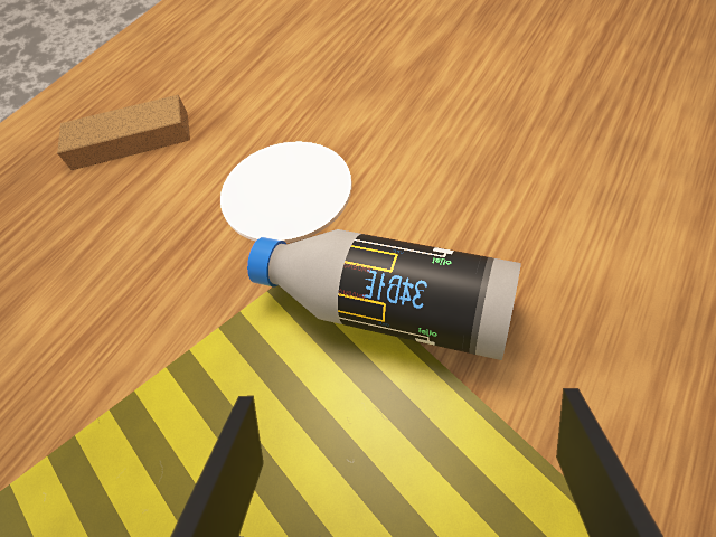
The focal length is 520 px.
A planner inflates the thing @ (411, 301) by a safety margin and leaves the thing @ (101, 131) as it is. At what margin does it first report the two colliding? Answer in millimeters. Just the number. 164
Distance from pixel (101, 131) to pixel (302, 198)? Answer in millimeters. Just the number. 185
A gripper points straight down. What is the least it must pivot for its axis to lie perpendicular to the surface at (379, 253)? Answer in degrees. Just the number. 8
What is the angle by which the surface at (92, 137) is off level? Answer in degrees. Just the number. 1
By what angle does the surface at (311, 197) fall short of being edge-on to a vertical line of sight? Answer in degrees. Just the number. 90
